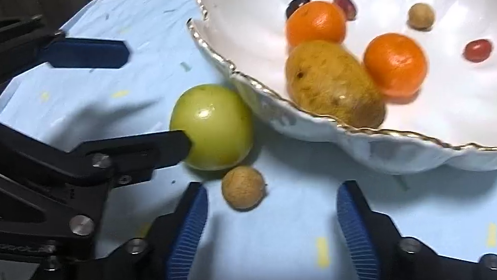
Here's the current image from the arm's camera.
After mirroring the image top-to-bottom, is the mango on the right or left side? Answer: right
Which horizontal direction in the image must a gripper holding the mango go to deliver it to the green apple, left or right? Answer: left
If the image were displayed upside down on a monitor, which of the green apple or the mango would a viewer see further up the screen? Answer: the green apple
